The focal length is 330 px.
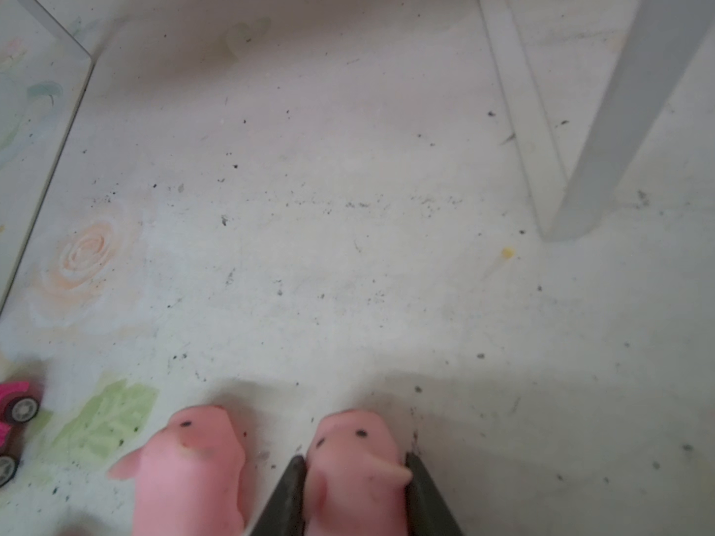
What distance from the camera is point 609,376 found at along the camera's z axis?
0.097 meters

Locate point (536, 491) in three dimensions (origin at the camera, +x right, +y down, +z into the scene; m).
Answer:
(0.050, 0.059, 0.090)

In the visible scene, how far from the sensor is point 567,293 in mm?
108

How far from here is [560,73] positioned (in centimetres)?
14.2

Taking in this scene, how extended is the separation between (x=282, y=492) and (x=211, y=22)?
0.278 meters

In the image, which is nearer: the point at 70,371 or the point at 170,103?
the point at 70,371

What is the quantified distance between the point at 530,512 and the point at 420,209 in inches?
3.92

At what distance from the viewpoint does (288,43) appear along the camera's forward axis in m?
0.203

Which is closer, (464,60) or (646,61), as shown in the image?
(646,61)

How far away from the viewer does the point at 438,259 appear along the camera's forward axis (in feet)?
0.410

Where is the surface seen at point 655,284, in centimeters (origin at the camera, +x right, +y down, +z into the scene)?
(9.2, 0.5, 10.3)

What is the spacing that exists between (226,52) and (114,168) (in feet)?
0.322

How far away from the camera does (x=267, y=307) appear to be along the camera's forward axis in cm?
13.7

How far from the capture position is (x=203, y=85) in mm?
211

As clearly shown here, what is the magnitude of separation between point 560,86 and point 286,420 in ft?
0.540

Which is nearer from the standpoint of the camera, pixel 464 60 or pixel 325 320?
pixel 325 320

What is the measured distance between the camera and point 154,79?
0.754 ft

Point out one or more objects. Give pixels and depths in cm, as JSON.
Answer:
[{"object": "pink pig", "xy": [347, 433], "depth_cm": 8.6}, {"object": "table", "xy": [352, 229], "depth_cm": 14.0}]
